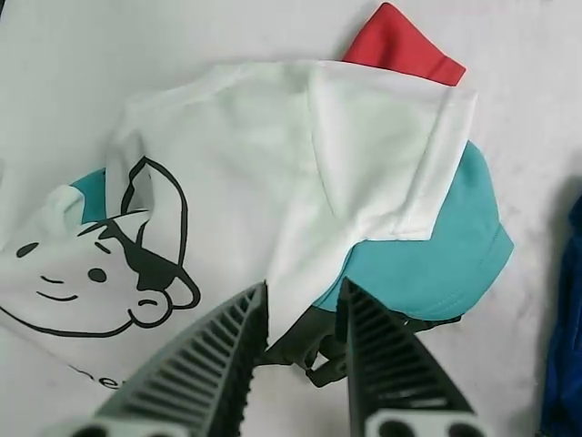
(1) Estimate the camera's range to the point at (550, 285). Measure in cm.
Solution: The depth is 26.0 cm.
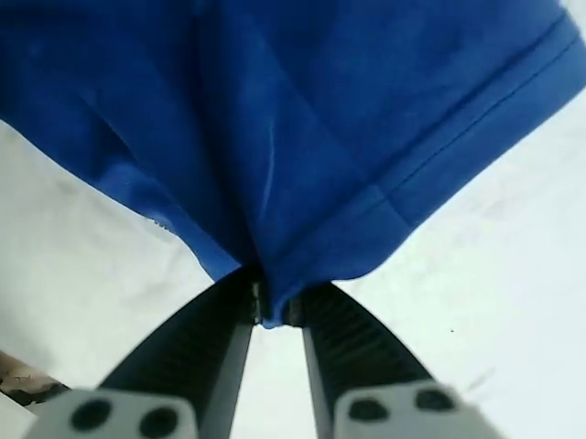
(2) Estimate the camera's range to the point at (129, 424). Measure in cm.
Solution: The depth is 6.8 cm.
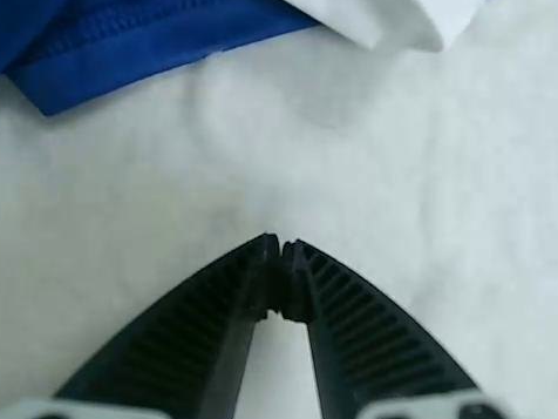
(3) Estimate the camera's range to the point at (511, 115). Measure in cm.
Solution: The depth is 15.8 cm.
